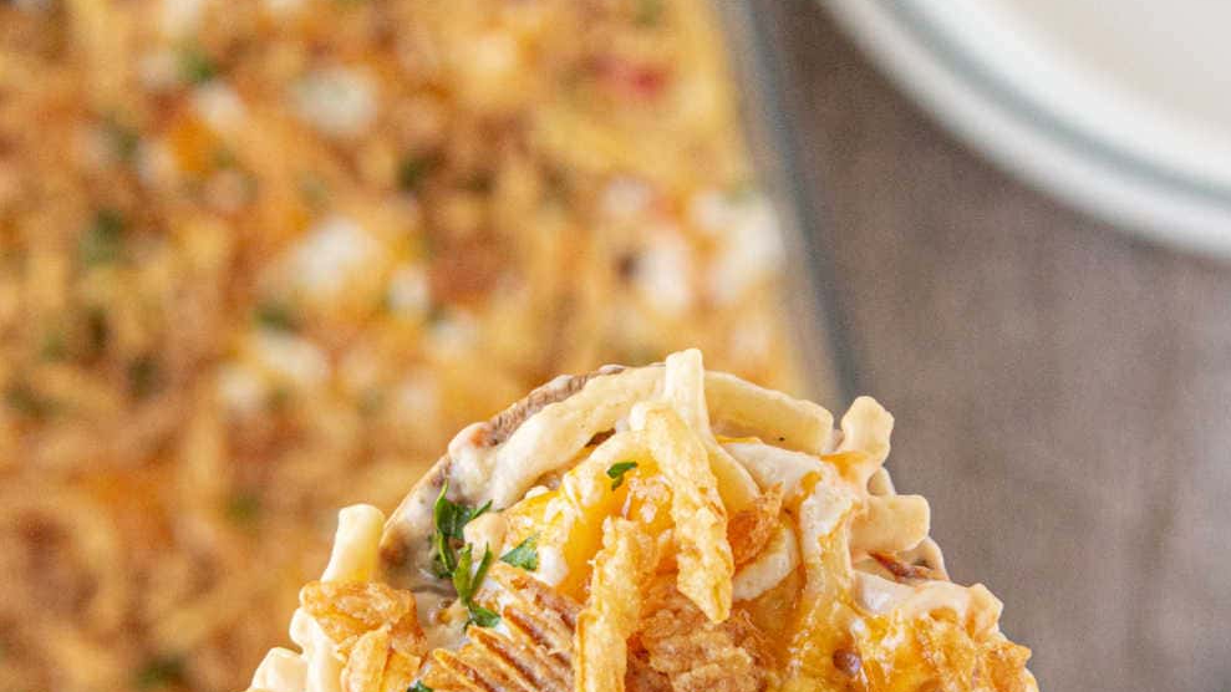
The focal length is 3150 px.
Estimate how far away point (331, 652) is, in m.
0.265
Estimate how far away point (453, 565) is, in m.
0.271
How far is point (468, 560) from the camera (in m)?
0.269
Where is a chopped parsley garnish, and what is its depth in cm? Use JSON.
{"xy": [462, 556], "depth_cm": 27.0}
